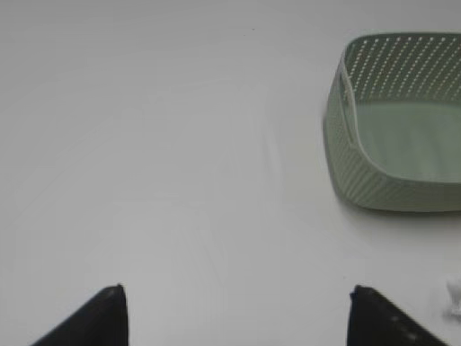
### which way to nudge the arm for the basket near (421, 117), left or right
right

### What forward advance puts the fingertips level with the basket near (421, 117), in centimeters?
about 38.6 cm

